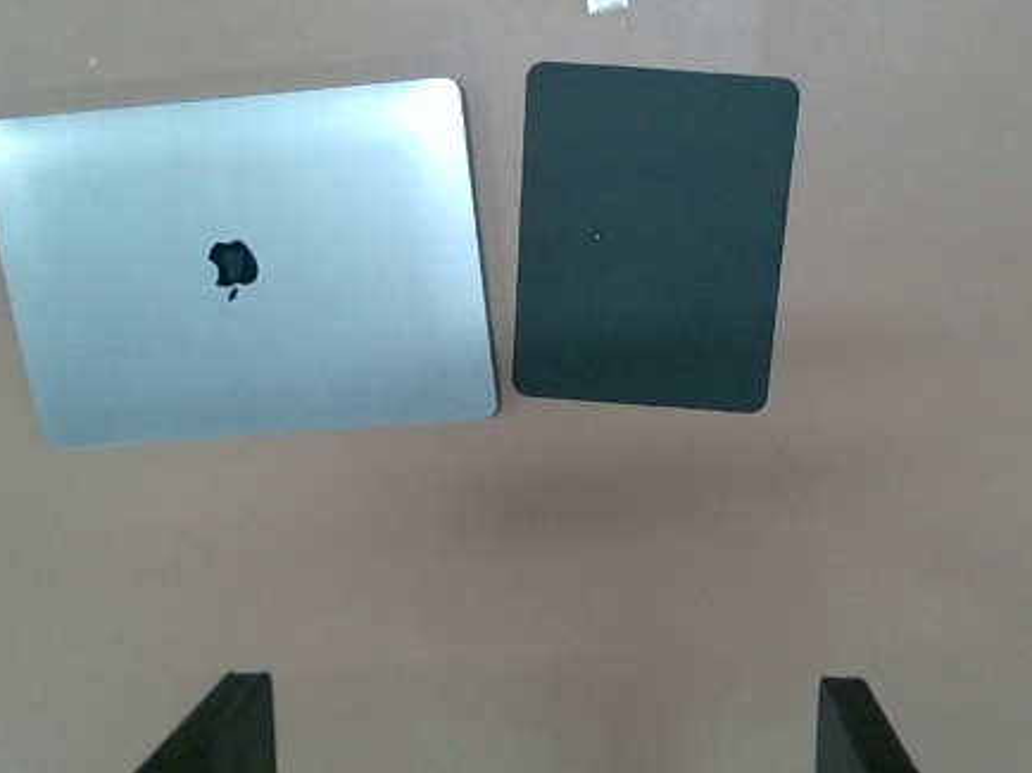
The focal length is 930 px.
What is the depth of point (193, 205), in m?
0.56
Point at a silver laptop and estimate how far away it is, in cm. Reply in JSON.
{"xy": [231, 267], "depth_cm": 57.0}
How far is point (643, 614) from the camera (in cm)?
62.4
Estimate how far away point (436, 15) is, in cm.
54.2
